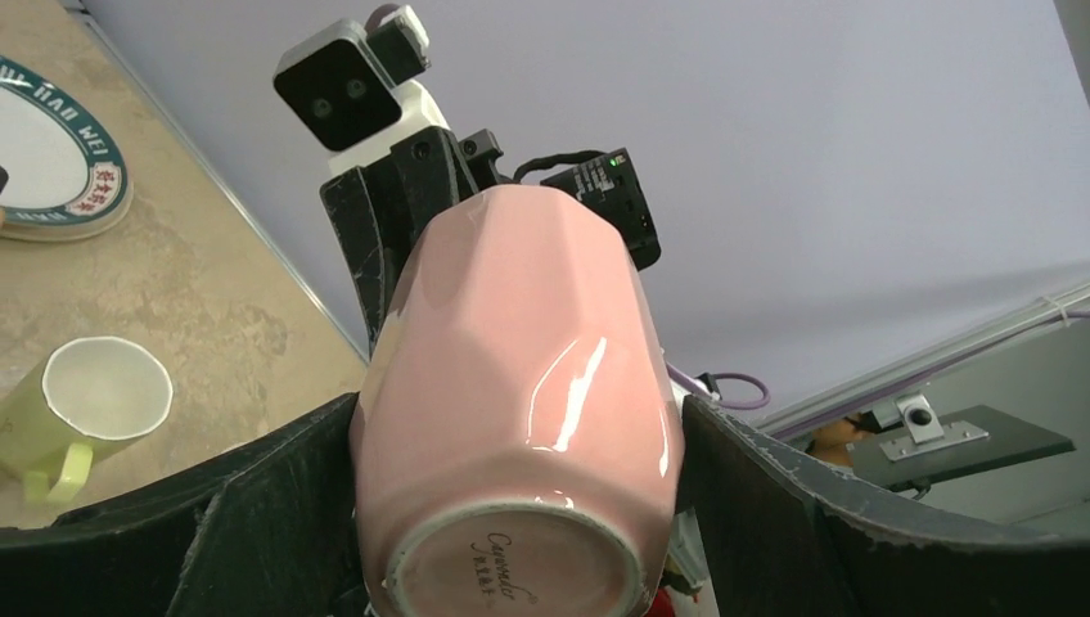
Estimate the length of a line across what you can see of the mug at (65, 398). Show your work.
Real size ≈ 7.7 cm
Edge pixels: (38, 365), (112, 454)
Size in pixels = √((112 − 38)² + (454 − 365)²) = 116 px
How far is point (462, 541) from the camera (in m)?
0.10
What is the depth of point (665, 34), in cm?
64.1
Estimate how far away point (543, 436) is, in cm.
9.3
